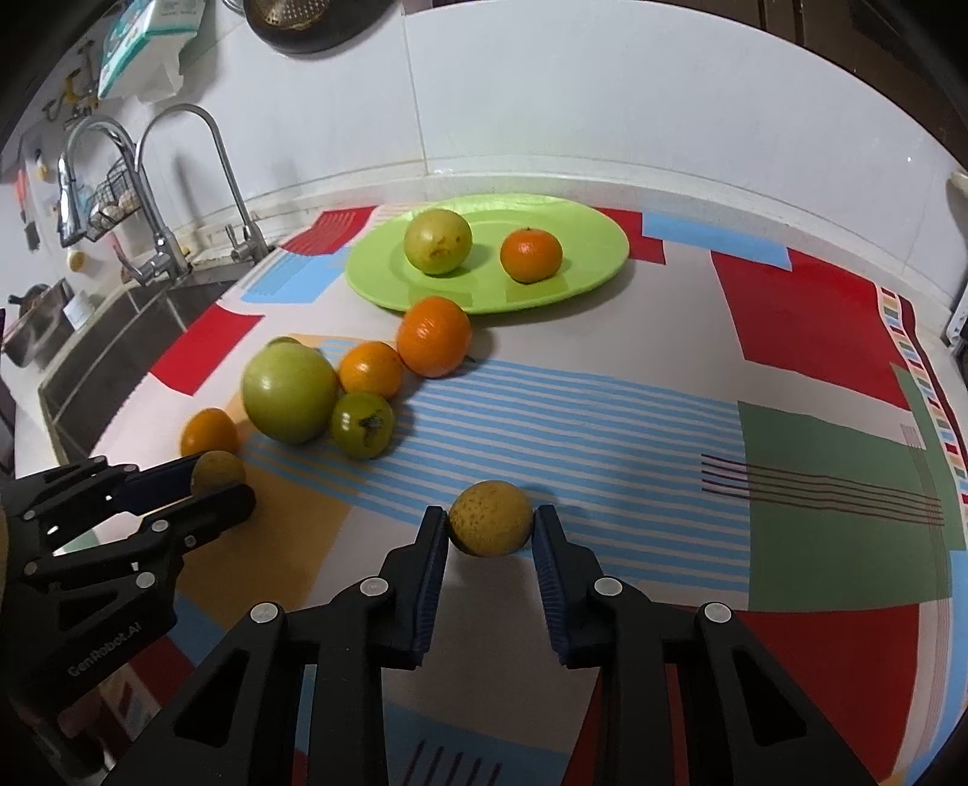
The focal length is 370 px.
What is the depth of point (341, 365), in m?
0.171
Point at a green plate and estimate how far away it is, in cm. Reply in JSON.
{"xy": [593, 241], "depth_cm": 25.9}
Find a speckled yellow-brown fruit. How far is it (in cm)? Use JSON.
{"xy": [489, 517], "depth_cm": 10.8}
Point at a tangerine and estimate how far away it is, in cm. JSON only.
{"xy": [435, 328], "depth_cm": 17.2}
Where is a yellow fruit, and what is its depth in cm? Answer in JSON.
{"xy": [210, 429], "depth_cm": 15.4}
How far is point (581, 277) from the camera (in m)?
0.222
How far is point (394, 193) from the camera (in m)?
0.367
